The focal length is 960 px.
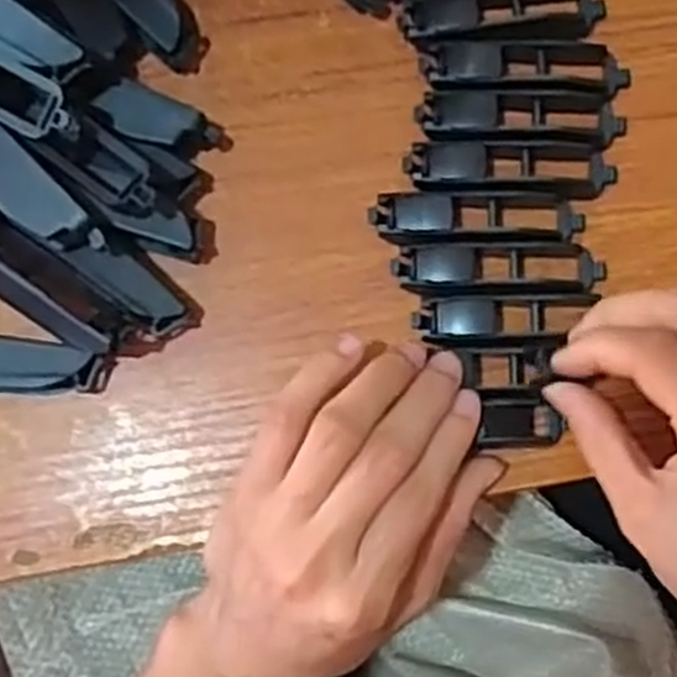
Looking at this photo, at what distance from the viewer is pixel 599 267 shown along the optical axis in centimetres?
34.8

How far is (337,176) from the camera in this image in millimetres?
356

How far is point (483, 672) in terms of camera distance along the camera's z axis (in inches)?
19.20

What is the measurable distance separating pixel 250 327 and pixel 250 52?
4.03 inches

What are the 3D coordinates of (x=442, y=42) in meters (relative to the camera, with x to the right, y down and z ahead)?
(0.039, -0.106, 0.349)

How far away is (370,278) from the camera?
1.148 feet

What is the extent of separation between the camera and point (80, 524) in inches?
13.45

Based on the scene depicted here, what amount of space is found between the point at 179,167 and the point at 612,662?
291mm

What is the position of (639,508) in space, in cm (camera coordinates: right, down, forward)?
(9.4, 5.3, 28.7)

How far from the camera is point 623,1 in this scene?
0.36 m

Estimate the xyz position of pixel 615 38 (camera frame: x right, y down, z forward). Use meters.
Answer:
(0.106, -0.114, 0.361)

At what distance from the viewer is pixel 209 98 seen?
363 millimetres

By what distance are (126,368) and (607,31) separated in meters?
0.22

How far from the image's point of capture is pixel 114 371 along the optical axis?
13.80 inches

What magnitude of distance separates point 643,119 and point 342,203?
119 mm

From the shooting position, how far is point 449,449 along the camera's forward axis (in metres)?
0.31
